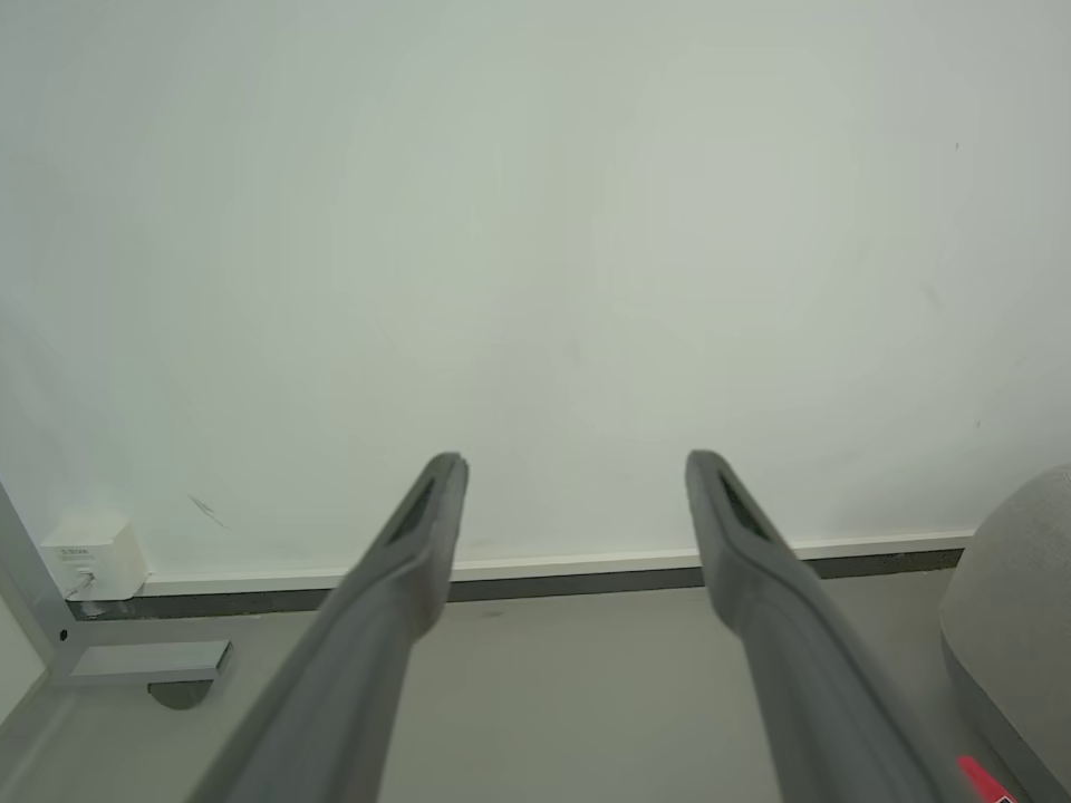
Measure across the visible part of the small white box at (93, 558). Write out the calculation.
Actual size ~ 11.1 cm
Opposite edges: (77, 517), (110, 599)
Size in pixels = sqrt((110 - 77)**2 + (599 - 517)**2) = 88 px
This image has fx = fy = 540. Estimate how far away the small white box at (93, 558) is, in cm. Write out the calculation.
Distance from the camera = focal length * actual size / size in pixels = 540 * 11.1 / 88 = 68.1 cm
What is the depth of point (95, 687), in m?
0.635
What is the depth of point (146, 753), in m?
0.571
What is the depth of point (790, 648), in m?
0.069
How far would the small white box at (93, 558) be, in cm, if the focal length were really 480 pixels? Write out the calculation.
Distance from the camera = focal length * actual size / size in pixels = 480 * 11.1 / 88 = 60.5 cm
